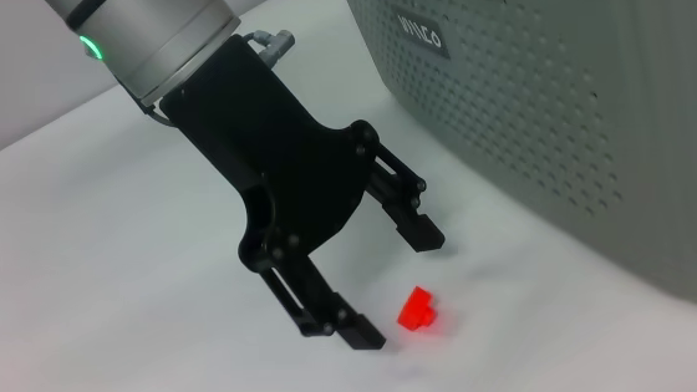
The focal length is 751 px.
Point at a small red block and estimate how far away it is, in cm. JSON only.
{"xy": [422, 311], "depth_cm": 36.8}
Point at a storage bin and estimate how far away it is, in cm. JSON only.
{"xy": [548, 93], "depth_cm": 30.9}
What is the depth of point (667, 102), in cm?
25.3
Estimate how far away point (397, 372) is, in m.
0.360
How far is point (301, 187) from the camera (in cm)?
32.3
